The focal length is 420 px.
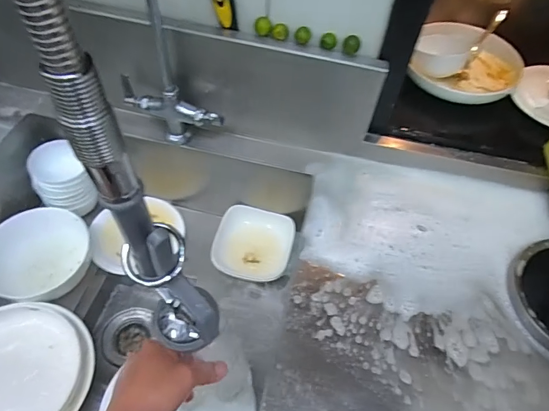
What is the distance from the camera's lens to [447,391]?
21.66 inches

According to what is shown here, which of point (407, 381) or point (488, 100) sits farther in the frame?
point (488, 100)

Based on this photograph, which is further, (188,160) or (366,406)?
(188,160)

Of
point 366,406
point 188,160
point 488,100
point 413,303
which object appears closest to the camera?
point 366,406

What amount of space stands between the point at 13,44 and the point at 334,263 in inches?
29.64

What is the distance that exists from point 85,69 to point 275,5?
0.515 meters

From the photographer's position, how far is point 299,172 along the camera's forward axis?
820 mm

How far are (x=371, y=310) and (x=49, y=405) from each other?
0.538 meters

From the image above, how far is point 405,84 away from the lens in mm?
751

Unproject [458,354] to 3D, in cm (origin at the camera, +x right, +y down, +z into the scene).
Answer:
(25.5, 20.6, 58.1)

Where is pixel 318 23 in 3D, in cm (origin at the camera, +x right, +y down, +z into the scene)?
(6.7, -28.0, 64.4)

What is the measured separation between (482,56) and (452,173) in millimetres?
286

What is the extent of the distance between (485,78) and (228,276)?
0.627 meters

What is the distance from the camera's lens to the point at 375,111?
2.288 ft

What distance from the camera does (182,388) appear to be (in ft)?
1.493

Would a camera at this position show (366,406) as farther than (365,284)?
No

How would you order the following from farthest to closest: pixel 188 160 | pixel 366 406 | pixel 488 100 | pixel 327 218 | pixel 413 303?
pixel 188 160 → pixel 488 100 → pixel 327 218 → pixel 413 303 → pixel 366 406

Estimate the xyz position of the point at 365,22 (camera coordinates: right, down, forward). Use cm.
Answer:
(13.7, -27.5, 63.1)

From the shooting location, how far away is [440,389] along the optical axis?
551mm

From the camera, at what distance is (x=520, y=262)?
642mm

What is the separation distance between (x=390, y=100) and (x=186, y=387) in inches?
20.83

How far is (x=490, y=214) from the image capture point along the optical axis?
70.5 cm

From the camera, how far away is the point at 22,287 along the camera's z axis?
0.779 m
